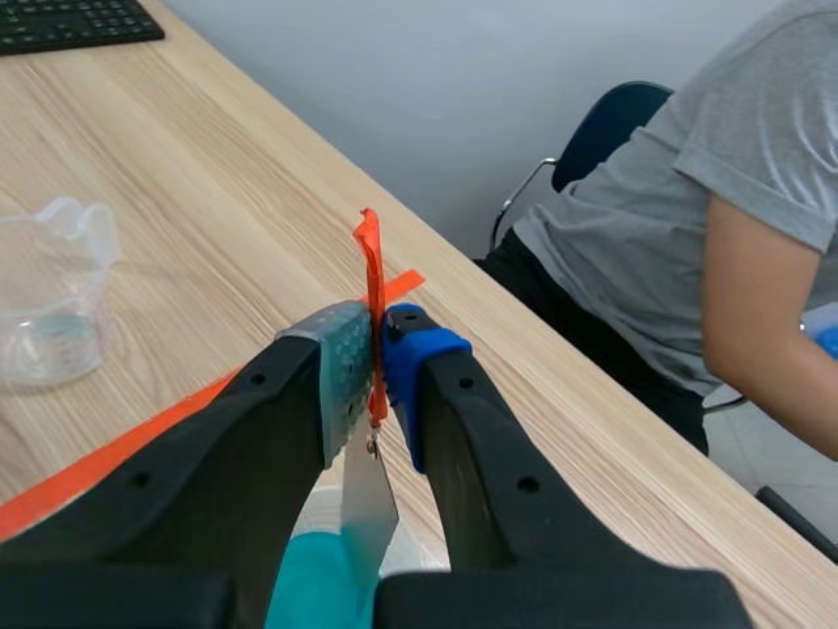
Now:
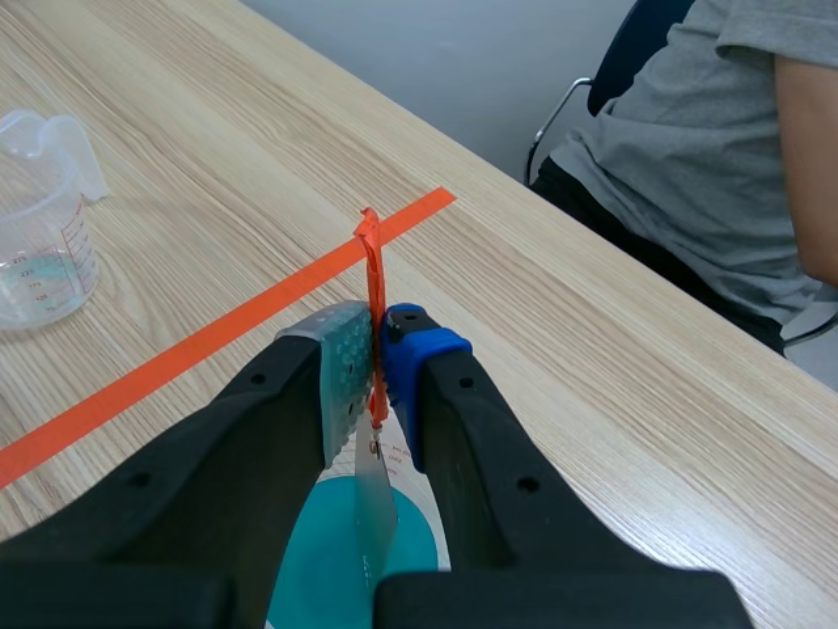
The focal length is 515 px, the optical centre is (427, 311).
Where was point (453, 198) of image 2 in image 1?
[422, 280]
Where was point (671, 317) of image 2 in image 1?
[596, 400]
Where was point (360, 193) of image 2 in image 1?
[343, 271]
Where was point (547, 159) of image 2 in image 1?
[511, 230]
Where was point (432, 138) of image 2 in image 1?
[408, 221]
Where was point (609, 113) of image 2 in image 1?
[571, 194]
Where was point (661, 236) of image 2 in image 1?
[604, 313]
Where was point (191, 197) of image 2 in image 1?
[194, 266]
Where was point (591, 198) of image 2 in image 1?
[546, 272]
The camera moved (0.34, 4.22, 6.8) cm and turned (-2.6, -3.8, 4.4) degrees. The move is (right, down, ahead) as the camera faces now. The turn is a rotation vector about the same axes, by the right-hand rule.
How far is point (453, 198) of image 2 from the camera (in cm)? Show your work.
In image 1: (422, 280)
Lens distortion: small
Corrected for the turn = (422, 280) rotated by (2.6, 3.8, -4.4) degrees = (453, 256)
Disparity in y = 256 − 198 = 58 px
Pixels from centre = 256 − 311 = -55 px
Depth = (focal length × move down − pixels from centre × move ahead) / disparity = (515 × 4.22 − (-55) × 6.8) / 58 = (2173.3 − (-374)) / 58 = 2547.3 / 58 = 43.9 cm
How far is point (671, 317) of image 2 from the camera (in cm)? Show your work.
In image 1: (596, 400)
Lens distortion: small
Corrected for the turn = (596, 400) rotated by (2.6, 3.8, -4.4) degrees = (639, 363)
Disparity in y = 363 − 317 = 46 px
Pixels from centre = 363 − 311 = 52 px
Depth = (focal length × move down − pixels from centre × move ahead) / disparity = (515 × 4.22 − 52 × 6.8) / 46 = (2173.3 − 353.6) / 46 = 1819.7 / 46 = 39.6 cm
